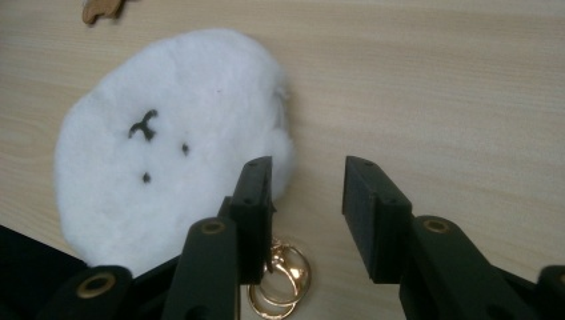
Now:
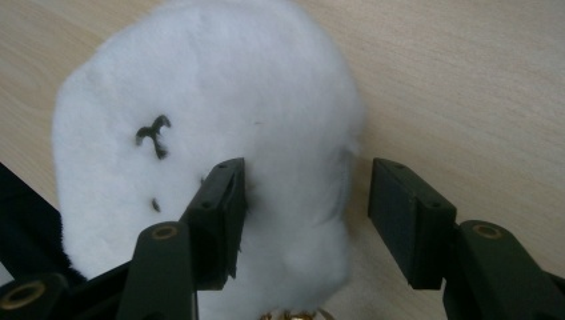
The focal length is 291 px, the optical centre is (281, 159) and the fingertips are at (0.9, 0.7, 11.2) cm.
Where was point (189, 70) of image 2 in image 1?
[170, 71]
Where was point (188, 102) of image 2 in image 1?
[170, 92]
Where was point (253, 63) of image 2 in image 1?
[212, 57]
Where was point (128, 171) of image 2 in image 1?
[123, 156]
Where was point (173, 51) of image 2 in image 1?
[158, 63]
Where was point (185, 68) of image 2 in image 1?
[167, 71]
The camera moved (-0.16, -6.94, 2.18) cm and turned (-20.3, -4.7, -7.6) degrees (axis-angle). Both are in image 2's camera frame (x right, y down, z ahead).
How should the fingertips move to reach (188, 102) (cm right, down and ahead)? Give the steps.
Same point in image 1: (170, 92)
Lens distortion: small
Without the rotation = (170, 92) rotated by (20.3, 4.7, 7.6) degrees = (199, -43)
Disparity in y = -43 − 102 = -145 px
Pixels from centre = -43 − 159 = -202 px
Depth = (focal length × move down − pixels from centre × move ahead) / disparity = (291 × (-6.94) − (-202) × 2.18) / (-145) = (-2019.54 − (-440.36)) / (-145) = -1579.18 / (-145) = 10.9 cm
Right of the camera = (x − centre x) × depth / focal length = (188 − 281) × 10.9 / 291 = -3.5 cm
Down from the camera = (y − centre y) × depth / focal length = (102 − 159) × 10.9 / 291 = -2.1 cm
From the fingertips = (right, down, depth) − fingertips = (-3.5, -2.1, 10.9) − (0.9, 0.7, 11.2) = (-4.4, -2.8, -0.3) cm
Between the fingers? no
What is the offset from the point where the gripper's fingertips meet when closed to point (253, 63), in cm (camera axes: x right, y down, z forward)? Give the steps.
Same point in image 1: (212, 57)
Lens distortion: small
Without the rotation = (212, 57) rotated by (20.3, 4.7, 7.6) degrees = (249, -88)
Disparity in y = -88 − 63 = -151 px
Pixels from centre = -88 − 159 = -247 px
Depth = (focal length × move down − pixels from centre × move ahead) / disparity = (291 × (-6.94) − (-247) × 2.18) / (-151) = (-2019.54 − (-538.46)) / (-151) = -1481.08 / (-151) = 9.8 cm
Right of the camera = (x − centre x) × depth / focal length = (253 − 281) × 9.8 / 291 = -0.9 cm
Down from the camera = (y − centre y) × depth / focal length = (63 − 159) × 9.8 / 291 = -3.2 cm
From the fingertips = (right, down, depth) − fingertips = (-0.9, -3.2, 9.8) − (0.9, 0.7, 11.2) = (-1.8, -3.9, -1.4) cm
Between the fingers? no
